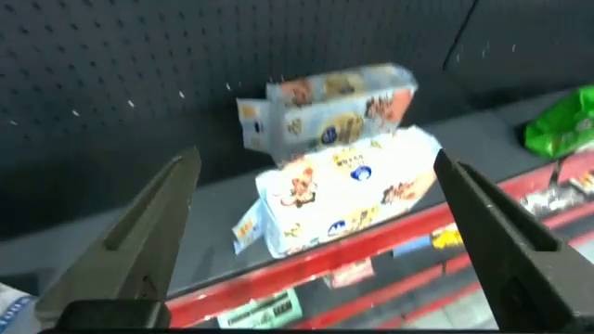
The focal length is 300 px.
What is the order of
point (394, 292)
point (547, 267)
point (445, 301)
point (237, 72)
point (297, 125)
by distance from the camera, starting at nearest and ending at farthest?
point (547, 267)
point (297, 125)
point (237, 72)
point (394, 292)
point (445, 301)

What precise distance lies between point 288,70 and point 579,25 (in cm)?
79.7

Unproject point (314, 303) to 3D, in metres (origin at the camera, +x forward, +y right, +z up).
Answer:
(0.720, 0.044, -0.304)

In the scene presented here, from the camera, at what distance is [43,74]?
0.40 metres

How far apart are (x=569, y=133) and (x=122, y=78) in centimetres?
67.5

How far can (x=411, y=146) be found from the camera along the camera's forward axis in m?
0.35

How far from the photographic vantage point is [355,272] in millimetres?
743

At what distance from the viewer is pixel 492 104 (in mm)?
575

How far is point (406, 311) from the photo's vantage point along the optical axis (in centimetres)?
108.9

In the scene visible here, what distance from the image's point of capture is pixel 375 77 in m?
0.43

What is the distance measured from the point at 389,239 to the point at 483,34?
53.4cm

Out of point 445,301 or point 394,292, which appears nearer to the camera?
point 394,292

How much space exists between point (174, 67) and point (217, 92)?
7.7 cm

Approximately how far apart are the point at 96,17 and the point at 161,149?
18.8 cm

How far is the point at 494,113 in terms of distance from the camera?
556mm

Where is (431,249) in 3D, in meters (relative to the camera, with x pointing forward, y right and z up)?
(0.832, 0.373, -0.202)

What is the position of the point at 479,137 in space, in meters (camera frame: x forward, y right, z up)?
(0.511, 0.312, 0.065)

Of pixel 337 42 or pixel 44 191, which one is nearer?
pixel 44 191

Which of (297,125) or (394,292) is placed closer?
(297,125)

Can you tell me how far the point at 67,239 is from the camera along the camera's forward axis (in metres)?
0.36

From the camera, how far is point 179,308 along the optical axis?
331mm

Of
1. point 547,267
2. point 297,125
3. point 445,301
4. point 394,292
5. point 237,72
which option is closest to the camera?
point 547,267

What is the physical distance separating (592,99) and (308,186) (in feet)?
1.50
